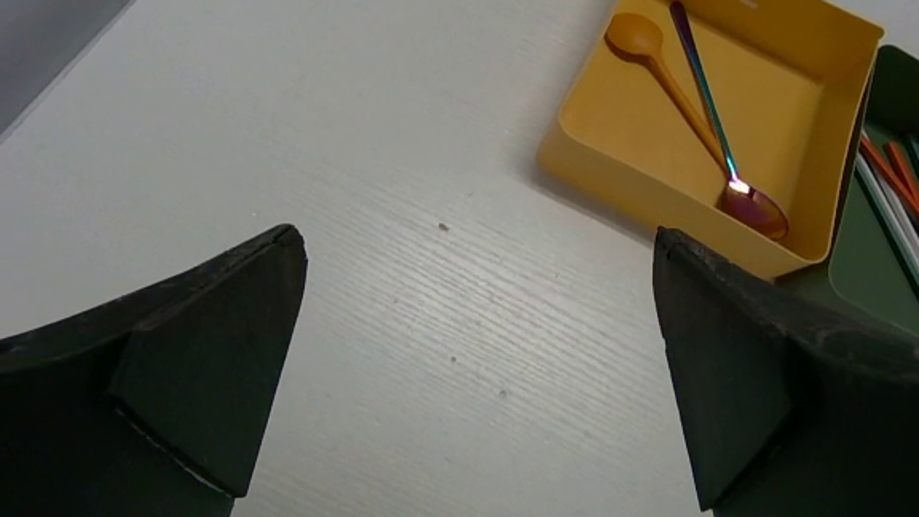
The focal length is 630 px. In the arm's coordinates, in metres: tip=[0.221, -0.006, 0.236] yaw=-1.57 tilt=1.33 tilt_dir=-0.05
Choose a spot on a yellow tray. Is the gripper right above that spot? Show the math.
Yellow tray: pixel (788, 59)
Spot straight below the gripper: (397, 369)
Gap right in the image: about 0.288 m
Gap up in the image: about 0.244 m
Image right, in the arm's axes = (cos(yaw), sin(yaw)) = (cos(-1.57), sin(-1.57)) = (0.001, -1.000)
Image up, in the arm's axes = (-sin(yaw), cos(yaw)) = (1.000, 0.001)
Move = gap right * image right + gap up * image up = 0.288 * (0.001, -1.000) + 0.244 * (1.000, 0.001) = (0.244, -0.288) m
Target = tip + move = (0.221, -0.006) + (0.244, -0.288) = (0.465, -0.294) m
Distance to move = sqrt(0.244^2 + (-0.288)^2) = 0.377 m
Lined up (within 0.02 m)? 0.377 >= 0.02, so no
